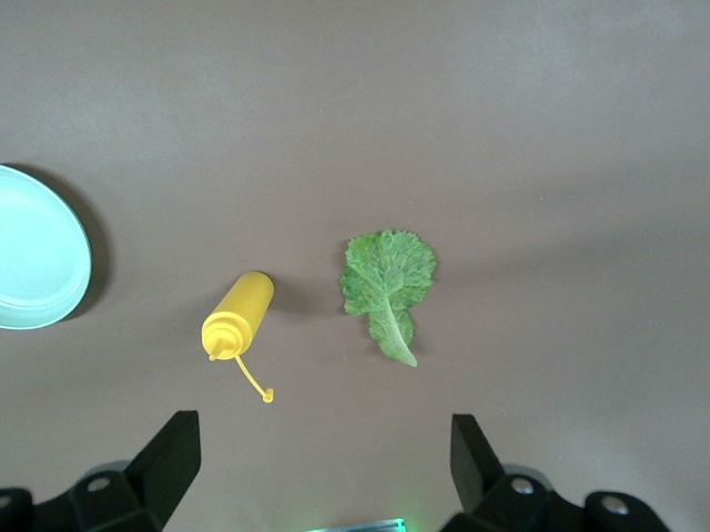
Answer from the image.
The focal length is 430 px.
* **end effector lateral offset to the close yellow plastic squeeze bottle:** 100 mm left
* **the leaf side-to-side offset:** 54 mm right
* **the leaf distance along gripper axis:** 353 mm
